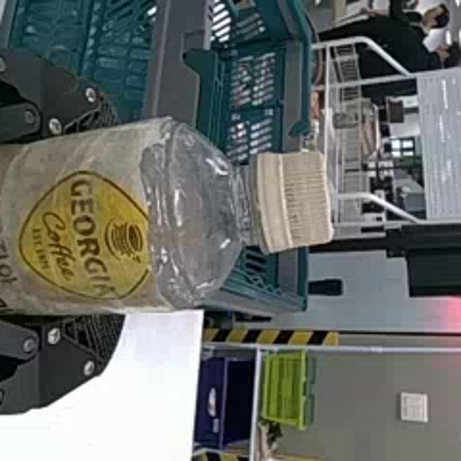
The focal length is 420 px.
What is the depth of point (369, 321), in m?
2.244
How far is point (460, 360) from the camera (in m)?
2.024
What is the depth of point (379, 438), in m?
2.028
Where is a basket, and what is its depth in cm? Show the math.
Pixel: (289, 375)
Endpoints: (289, 354), (289, 425)
Apparent size = 425 − 354 = 71 px
Physical size ≈ 30.6 cm
Distance from the camera = focal length × physical size / apparent size = 420 × 30.6 / 71 = 181.0 cm
